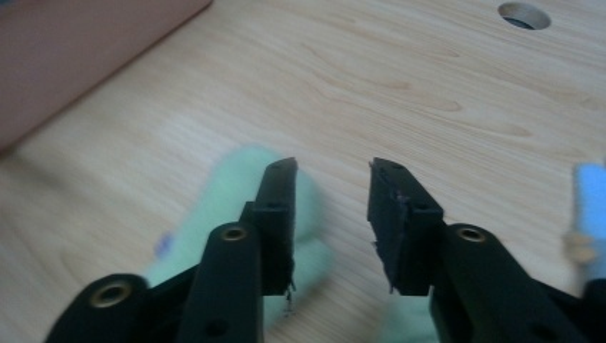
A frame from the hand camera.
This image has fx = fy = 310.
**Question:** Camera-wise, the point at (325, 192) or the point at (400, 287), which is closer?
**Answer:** the point at (400, 287)

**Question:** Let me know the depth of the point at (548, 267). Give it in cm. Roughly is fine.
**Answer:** 17 cm

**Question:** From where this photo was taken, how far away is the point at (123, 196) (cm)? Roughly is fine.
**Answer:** 18 cm

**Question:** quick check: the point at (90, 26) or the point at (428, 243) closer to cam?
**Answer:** the point at (428, 243)

